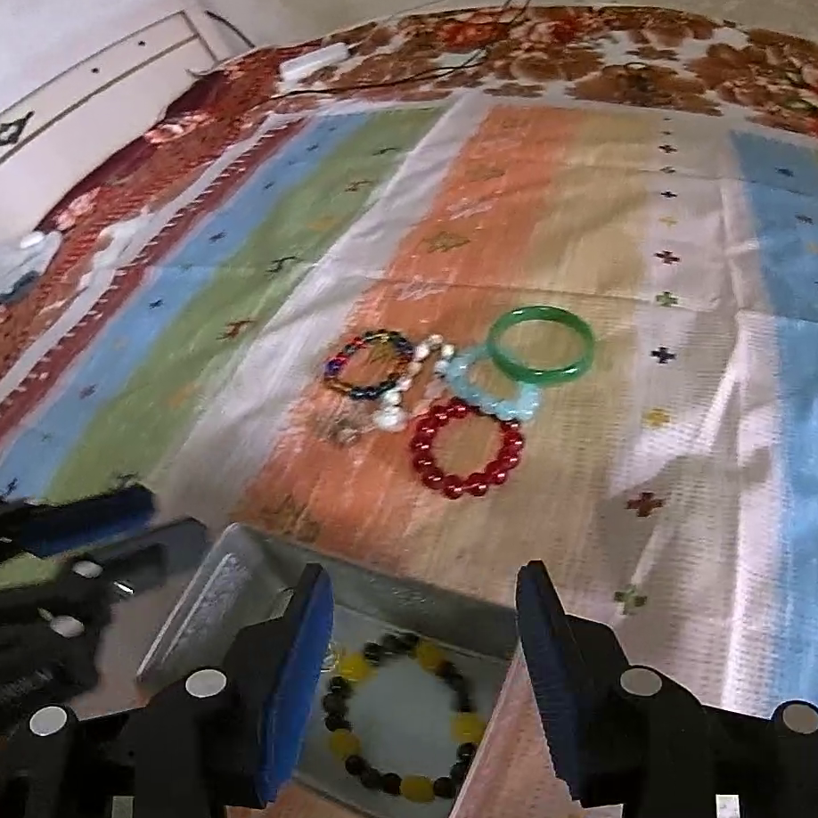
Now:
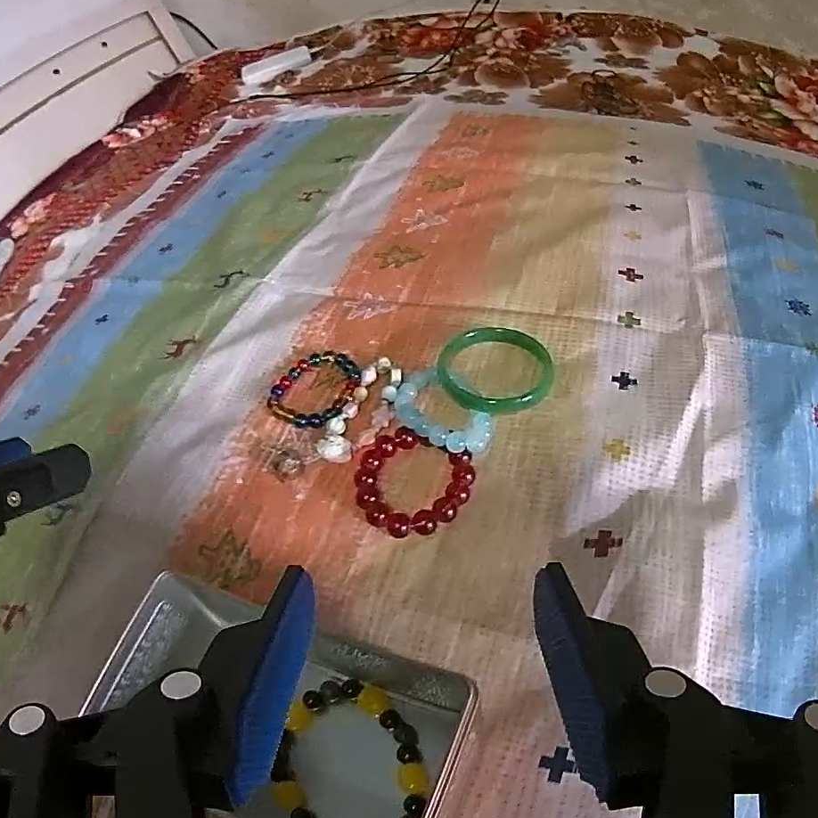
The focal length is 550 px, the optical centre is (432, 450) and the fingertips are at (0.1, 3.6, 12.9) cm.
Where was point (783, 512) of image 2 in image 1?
[814, 479]
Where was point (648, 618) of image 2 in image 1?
[687, 573]
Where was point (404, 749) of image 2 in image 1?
[459, 699]
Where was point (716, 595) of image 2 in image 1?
[751, 554]
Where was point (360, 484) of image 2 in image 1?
[415, 450]
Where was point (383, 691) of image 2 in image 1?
[440, 643]
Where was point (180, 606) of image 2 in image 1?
[245, 559]
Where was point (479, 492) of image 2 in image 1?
[528, 457]
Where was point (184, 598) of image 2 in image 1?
[249, 551]
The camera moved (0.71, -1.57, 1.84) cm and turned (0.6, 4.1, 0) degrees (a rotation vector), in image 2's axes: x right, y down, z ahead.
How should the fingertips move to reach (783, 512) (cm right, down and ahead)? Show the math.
Same point in image 1: (814, 479)
Lens distortion: too large to triangulate
Depth by eye ≈ 26.4 cm
Right of the camera ≈ 19.9 cm
Down from the camera ≈ 3.5 cm
From the fingertips = (right, down, depth) − fingertips = (19.9, 3.5, 26.4) − (0.1, 3.6, 12.9) = (19.8, -0.1, 13.5) cm
Between the fingers? no
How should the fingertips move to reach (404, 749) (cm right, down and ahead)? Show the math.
Same point in image 1: (459, 699)
Lens distortion: too large to triangulate
Depth by eye ≈ 21.3 cm
Right of the camera ≈ -1.2 cm
Down from the camera ≈ 13.0 cm
From the fingertips = (right, down, depth) − fingertips = (-1.2, 13.0, 21.3) − (0.1, 3.6, 12.9) = (-1.3, 9.4, 8.4) cm
Between the fingers? no
